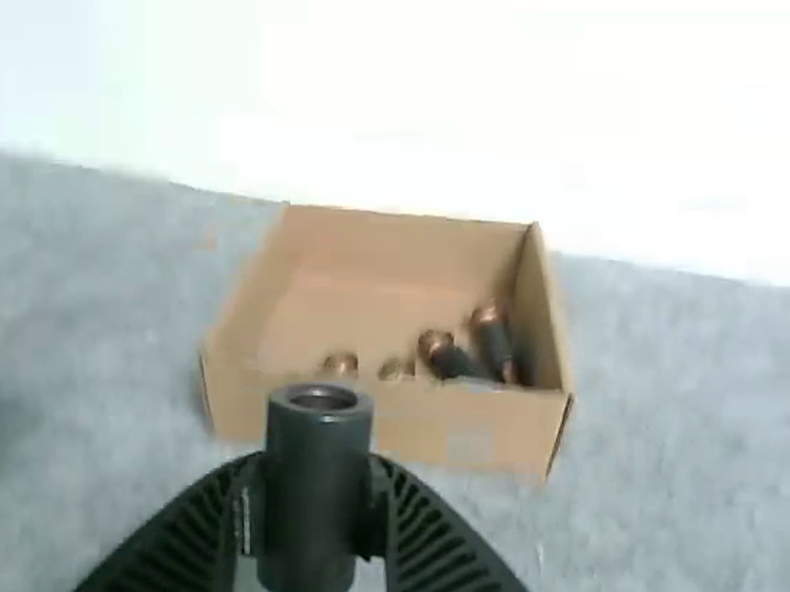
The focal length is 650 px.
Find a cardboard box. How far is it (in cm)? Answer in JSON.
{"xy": [354, 280], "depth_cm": 40.9}
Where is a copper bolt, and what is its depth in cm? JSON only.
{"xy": [335, 361], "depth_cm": 31.8}
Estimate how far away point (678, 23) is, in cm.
36.3
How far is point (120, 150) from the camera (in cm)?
53.9
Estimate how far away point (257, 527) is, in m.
0.112
